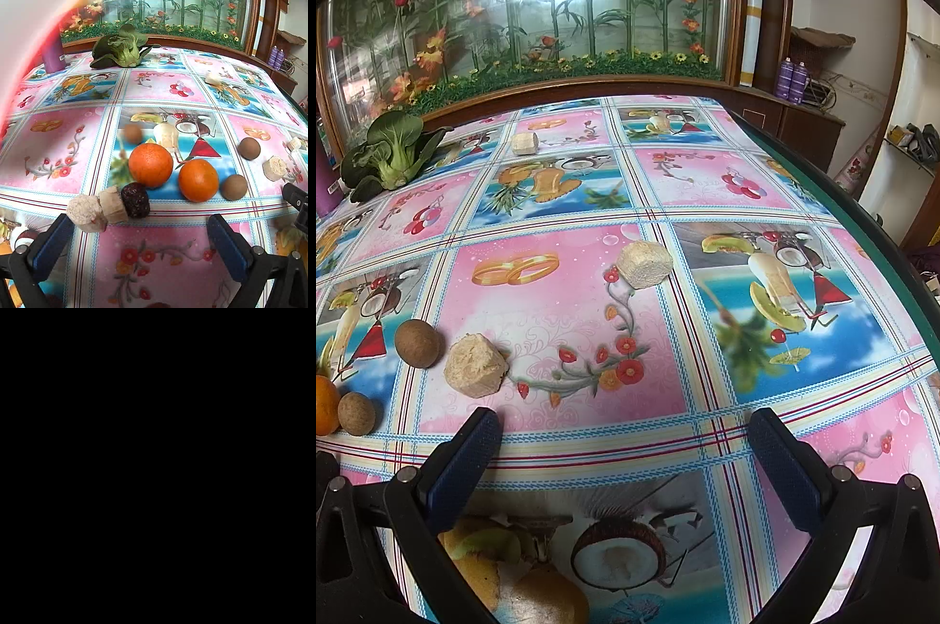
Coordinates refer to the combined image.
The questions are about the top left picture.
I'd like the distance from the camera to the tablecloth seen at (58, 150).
Its depth is about 15.5 centimetres.
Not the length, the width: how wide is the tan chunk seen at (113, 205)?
1.5 centimetres, roughly.
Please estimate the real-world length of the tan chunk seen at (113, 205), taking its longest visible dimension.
2.4 centimetres.
